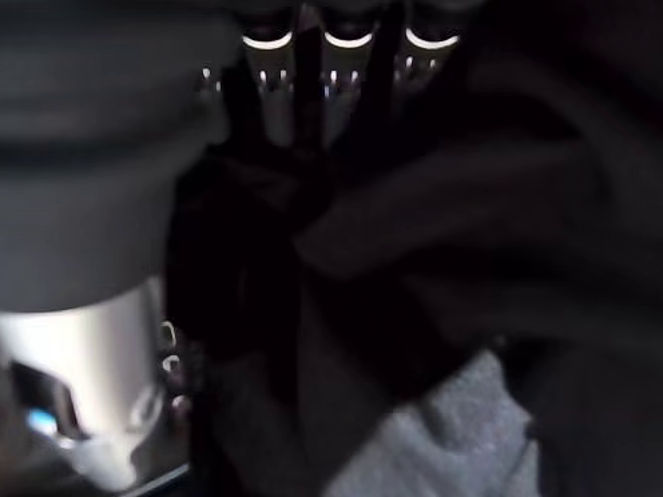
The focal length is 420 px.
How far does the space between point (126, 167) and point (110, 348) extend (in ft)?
0.113

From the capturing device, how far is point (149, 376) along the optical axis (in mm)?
81

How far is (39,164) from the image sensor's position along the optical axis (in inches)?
1.99

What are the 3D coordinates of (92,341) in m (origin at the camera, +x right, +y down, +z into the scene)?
(-0.041, 0.016, 0.069)

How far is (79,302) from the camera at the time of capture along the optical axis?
0.065m

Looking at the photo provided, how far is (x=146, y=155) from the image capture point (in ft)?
0.189

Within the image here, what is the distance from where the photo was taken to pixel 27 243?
0.185 feet

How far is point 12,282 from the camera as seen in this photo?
60 millimetres

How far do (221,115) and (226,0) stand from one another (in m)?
0.017

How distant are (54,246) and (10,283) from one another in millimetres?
11

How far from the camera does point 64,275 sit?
0.200 ft

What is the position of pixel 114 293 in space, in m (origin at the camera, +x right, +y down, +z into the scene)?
(-0.036, 0.007, 0.067)

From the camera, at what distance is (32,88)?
0.045 m

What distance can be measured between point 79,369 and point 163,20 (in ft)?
0.192

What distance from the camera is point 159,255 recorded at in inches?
2.81

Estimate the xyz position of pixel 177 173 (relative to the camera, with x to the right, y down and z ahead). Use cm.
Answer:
(-2.4, -1.2, 6.3)
